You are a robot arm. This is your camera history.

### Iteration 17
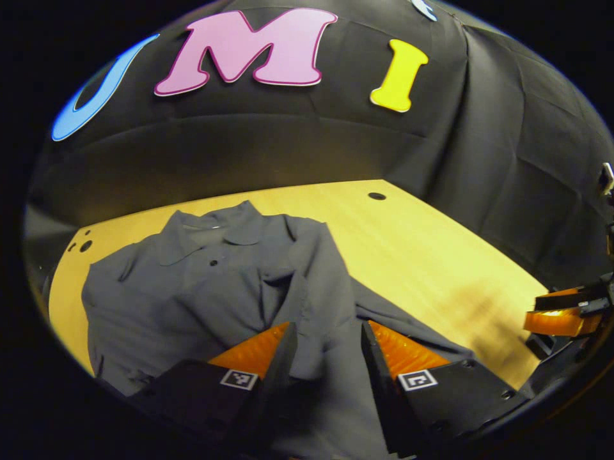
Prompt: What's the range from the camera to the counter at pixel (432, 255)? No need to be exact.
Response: 0.35 m or so.

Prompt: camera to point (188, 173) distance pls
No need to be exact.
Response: Close to 0.43 m.

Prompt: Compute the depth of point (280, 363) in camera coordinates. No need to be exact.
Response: That's 0.08 m.


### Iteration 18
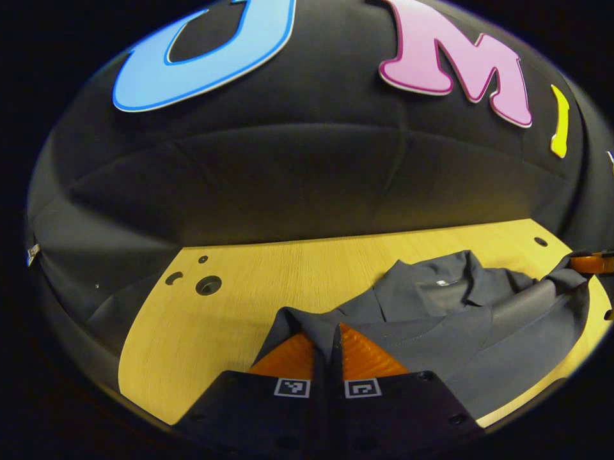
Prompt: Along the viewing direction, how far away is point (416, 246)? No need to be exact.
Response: It's 0.37 m away.


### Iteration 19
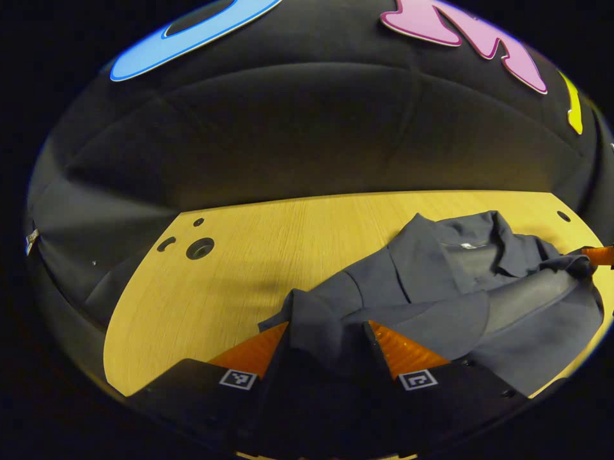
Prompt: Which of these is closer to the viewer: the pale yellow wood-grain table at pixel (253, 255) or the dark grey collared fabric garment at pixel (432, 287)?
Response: I'd say the dark grey collared fabric garment.

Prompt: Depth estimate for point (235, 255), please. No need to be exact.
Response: It's about 0.27 m away.

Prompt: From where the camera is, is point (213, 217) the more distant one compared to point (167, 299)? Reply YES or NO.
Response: YES.

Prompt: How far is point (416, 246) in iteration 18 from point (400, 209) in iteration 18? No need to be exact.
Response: The distance is about 0.09 m.

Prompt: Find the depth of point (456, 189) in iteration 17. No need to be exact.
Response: Roughly 0.52 m from the viewpoint.

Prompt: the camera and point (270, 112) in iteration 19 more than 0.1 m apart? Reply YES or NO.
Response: YES.

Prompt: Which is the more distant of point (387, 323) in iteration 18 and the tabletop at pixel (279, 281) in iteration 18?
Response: The tabletop at pixel (279, 281) in iteration 18 sits farther back.

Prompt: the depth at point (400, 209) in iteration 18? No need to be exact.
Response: 0.36 m.

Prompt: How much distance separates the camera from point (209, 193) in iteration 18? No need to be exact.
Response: 0.31 m.

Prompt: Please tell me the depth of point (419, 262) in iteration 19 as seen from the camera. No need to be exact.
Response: It's about 0.21 m away.

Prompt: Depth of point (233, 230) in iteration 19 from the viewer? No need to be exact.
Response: The depth is 0.32 m.

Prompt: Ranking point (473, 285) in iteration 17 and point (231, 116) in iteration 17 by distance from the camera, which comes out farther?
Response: The farther one is point (231, 116) in iteration 17.

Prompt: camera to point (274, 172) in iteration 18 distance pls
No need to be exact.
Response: Depth: 0.29 m.

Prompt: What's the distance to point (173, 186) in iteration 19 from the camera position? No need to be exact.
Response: The depth is 0.32 m.

